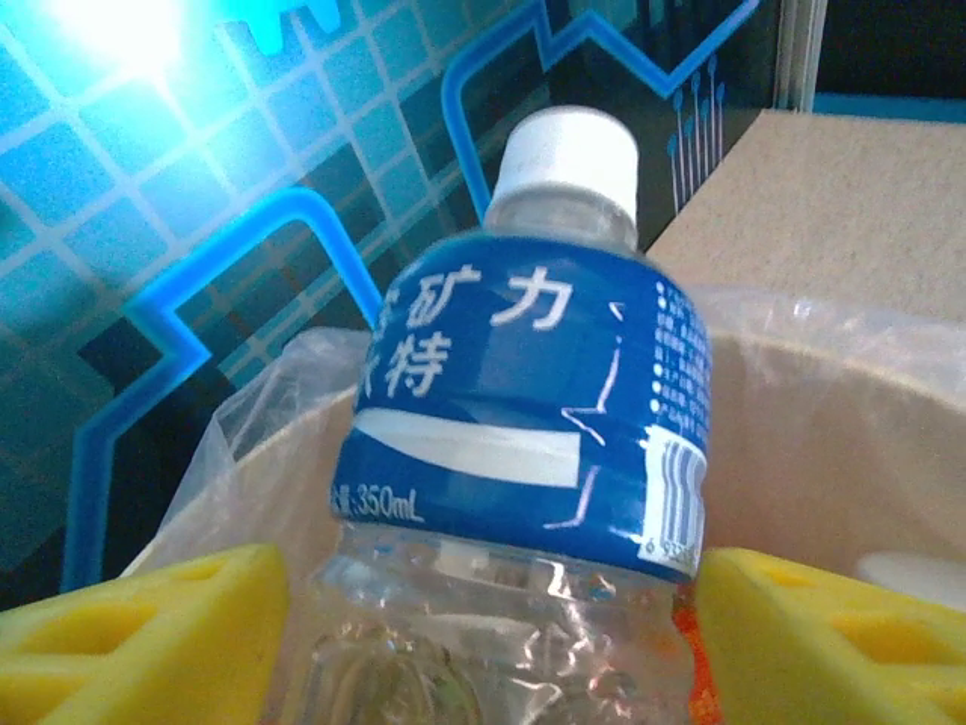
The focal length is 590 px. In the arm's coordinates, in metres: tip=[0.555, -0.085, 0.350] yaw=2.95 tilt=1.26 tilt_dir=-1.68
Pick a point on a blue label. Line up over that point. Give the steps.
Blue label: pixel (498, 453)
Spot straight below the gripper: (490, 577)
Error right in the picture ≈ 0.006 m
Error up in the picture ≈ 0.012 m
Picture right, in the arm's axes = (cos(yaw), sin(yaw)) = (cos(2.95), sin(2.95)) = (-0.982, 0.190)
Picture up, in the arm's axes = (-sin(yaw), cos(yaw)) = (-0.190, -0.982)
Move = error right × picture right + error up × picture up = 0.006 × (-0.982, 0.190) + 0.012 × (-0.190, -0.982) = (-0.008, -0.011) m
New position = tip + move = (0.555, -0.085) + (-0.008, -0.011) = (0.547, -0.096) m
Distance to move = √((-0.008)² + (-0.011)²) = 0.014 m
Lined up before moving (within 0.02 m)? 0.014 < 0.02, so yes
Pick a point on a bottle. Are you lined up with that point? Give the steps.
Bottle: pixel (521, 408)
Spot straight below the gripper: (490, 577)
Error right in the picture ≈ 0.010 m
Error up in the picture ≈ 0.018 m
Picture right, in the arm's axes = (cos(yaw), sin(yaw)) = (cos(2.95), sin(2.95)) = (-0.982, 0.190)
Picture up, in the arm's axes = (-sin(yaw), cos(yaw)) = (-0.190, -0.982)
Move = error right × picture right + error up × picture up = 0.010 × (-0.982, 0.190) + 0.018 × (-0.190, -0.982) = (-0.013, -0.016) m
New position = tip + move = (0.555, -0.085) + (-0.013, -0.016) = (0.542, -0.101) m
Distance to move = √((-0.013)² + (-0.016)²) = 0.021 m
Lined up (within 0.02 m)? 0.021 ≥ 0.02, so no
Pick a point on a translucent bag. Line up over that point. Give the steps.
Translucent bag: pixel (279, 401)
Spot straight below the gripper: (490, 577)
Error right in the picture ≈ -0.075 m
Error up in the picture ≈ 0.076 m
Picture right, in the arm's axes = (cos(yaw), sin(yaw)) = (cos(2.95), sin(2.95)) = (-0.982, 0.190)
Picture up, in the arm's axes = (-sin(yaw), cos(yaw)) = (-0.190, -0.982)
Move = error right × picture right + error up × picture up = -0.075 × (-0.982, 0.190) + 0.076 × (-0.190, -0.982) = (0.059, -0.089) m
New position = tip + move = (0.555, -0.085) + (0.059, -0.089) = (0.614, -0.174) m
Distance to move = √(0.059² + (-0.089)²) = 0.107 m
Lined up before moving (within 0.02 m)? 0.107 ≥ 0.02, so no
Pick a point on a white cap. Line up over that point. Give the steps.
White cap: pixel (566, 159)
Spot straight below the gripper: (490, 577)
Error right in the picture ≈ 0.024 m
Error up in the picture ≈ 0.072 m
Picture right, in the arm's axes = (cos(yaw), sin(yaw)) = (cos(2.95), sin(2.95)) = (-0.982, 0.190)
Picture up, in the arm's axes = (-sin(yaw), cos(yaw)) = (-0.190, -0.982)
Move = error right × picture right + error up × picture up = 0.024 × (-0.982, 0.190) + 0.072 × (-0.190, -0.982) = (-0.037, -0.066) m
New position = tip + move = (0.555, -0.085) + (-0.037, -0.066) = (0.518, -0.151) m
Distance to move = √((-0.037)² + (-0.066)²) = 0.076 m
Lined up before moving (within 0.02 m)? 0.076 ≥ 0.02, so no
